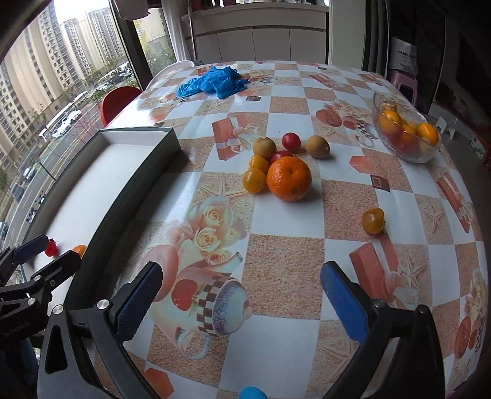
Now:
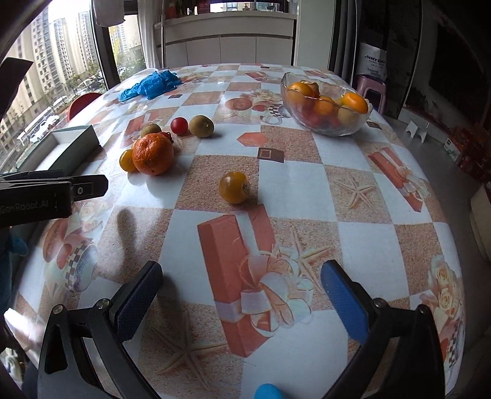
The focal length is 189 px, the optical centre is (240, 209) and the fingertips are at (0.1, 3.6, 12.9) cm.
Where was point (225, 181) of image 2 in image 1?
[369, 216]
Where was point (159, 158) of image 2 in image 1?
[305, 186]
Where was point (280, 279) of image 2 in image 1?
[402, 290]
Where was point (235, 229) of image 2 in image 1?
[374, 255]
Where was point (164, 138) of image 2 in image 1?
[305, 164]
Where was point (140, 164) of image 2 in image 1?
[283, 191]
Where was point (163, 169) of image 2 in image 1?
[303, 195]
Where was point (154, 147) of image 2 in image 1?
[301, 174]
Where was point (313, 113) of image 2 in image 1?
[401, 140]
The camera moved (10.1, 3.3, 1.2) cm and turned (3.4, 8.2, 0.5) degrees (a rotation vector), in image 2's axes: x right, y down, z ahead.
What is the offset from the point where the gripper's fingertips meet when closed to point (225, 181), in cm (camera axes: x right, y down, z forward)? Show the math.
Same point in image 1: (369, 216)
Lens distortion: too large to triangulate
Estimated depth ≈ 13.1 cm
Right of the camera = (x - centre x) · depth / focal length = (225 - 240) · 13.1 / 189 = -1.0 cm
Down from the camera = (y - centre y) · depth / focal length = (181 - 209) · 13.1 / 189 = -1.9 cm
From the fingertips = (right, down, depth) - fingertips = (-1.0, -1.9, 13.1) - (0.1, 3.6, 12.9) = (-1.1, -5.5, 0.2) cm
Between the fingers? no
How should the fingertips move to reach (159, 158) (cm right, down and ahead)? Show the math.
Same point in image 1: (305, 186)
Lens distortion: too large to triangulate
Estimated depth ≈ 14.5 cm
Right of the camera ≈ -6.9 cm
Down from the camera ≈ -4.3 cm
From the fingertips = (right, down, depth) - fingertips = (-6.9, -4.3, 14.5) - (0.1, 3.6, 12.9) = (-7.0, -7.9, 1.6) cm
Between the fingers? no
